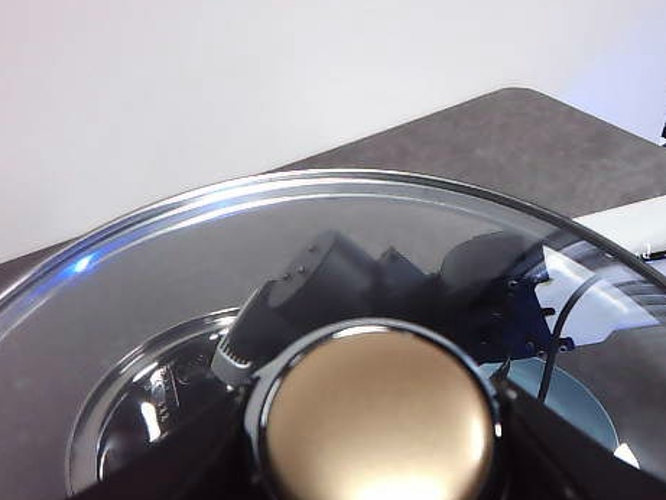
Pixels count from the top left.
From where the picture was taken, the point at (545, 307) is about 20.8 cm away.
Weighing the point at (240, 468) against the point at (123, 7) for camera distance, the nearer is the point at (240, 468).
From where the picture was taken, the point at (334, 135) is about 108.4 cm away.
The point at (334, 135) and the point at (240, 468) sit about 100.1 cm from each other.
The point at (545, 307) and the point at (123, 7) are 72.0 cm apart.
